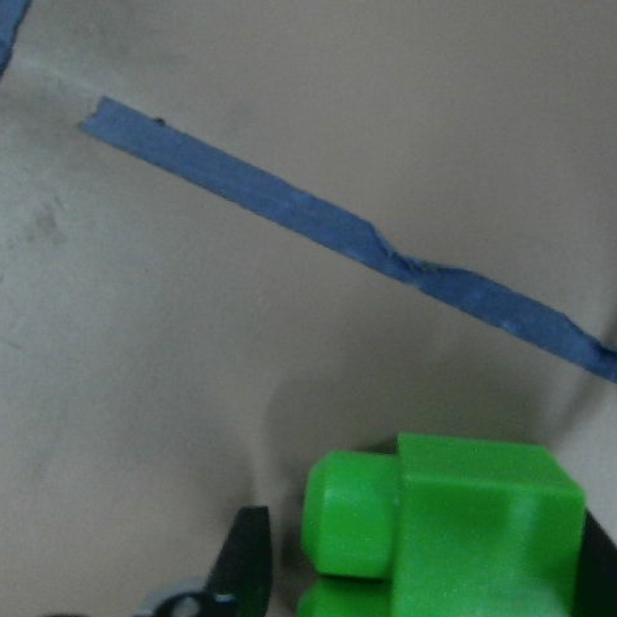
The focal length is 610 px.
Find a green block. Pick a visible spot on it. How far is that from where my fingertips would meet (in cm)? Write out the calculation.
Where the fingertips would meet: pixel (409, 531), depth ≈ 16.0 cm
Green block: pixel (465, 527), depth ≈ 12.3 cm
Ahead = object depth - fingertip depth = 12.3 - 16.0 = -3.7 cm
Right of the fingertips ≈ 0.8 cm
Down from the fingertips ≈ -1.4 cm
Straight-line distance = √(ahead² + right² + down²) = √((-3.7)² + 0.8² + (-1.4)²) = 4.0 cm
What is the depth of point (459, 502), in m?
0.123
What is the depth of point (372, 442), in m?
0.156
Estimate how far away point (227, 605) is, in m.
0.111
